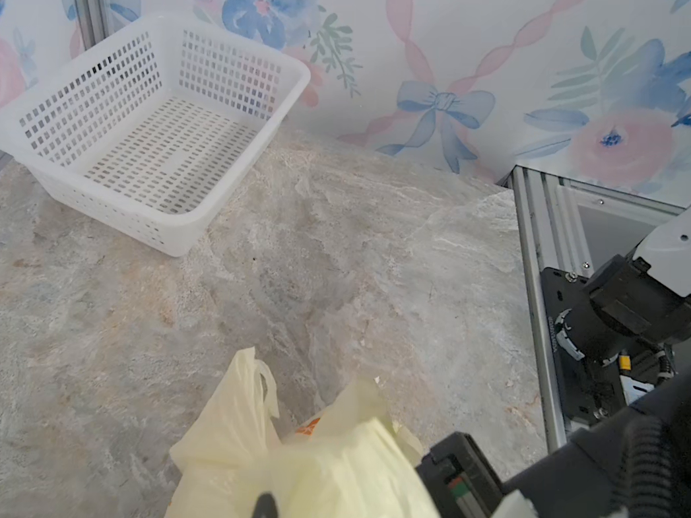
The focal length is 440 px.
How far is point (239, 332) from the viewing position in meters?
0.470

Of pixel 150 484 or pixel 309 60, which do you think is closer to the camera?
pixel 150 484

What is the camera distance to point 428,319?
54.6 cm

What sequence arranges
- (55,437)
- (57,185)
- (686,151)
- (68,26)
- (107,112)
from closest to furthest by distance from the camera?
(55,437) → (57,185) → (107,112) → (68,26) → (686,151)

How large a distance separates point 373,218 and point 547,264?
241 millimetres

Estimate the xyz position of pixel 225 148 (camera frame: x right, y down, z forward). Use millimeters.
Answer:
(-180, -151, 632)

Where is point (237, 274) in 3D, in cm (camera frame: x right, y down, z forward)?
(-13.2, 1.8, 51.4)

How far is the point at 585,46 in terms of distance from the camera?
643 mm

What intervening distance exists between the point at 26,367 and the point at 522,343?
54.0cm

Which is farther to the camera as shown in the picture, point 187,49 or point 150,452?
point 187,49

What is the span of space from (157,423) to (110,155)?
36.1cm

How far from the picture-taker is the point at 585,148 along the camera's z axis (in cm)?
74.7

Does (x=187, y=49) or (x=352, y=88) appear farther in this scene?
(x=352, y=88)

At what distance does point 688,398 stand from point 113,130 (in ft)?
2.113

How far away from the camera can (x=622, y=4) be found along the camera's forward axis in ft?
1.984

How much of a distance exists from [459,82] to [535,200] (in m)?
0.207

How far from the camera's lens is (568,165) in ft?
2.534

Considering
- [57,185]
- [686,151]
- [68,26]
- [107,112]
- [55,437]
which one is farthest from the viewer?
[686,151]

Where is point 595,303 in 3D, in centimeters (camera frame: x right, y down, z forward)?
(26.0, 4.4, 51.7)

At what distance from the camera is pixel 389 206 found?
0.648 meters

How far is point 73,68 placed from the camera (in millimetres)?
513

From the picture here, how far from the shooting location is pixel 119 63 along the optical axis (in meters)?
0.582

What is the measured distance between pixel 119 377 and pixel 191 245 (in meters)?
0.157
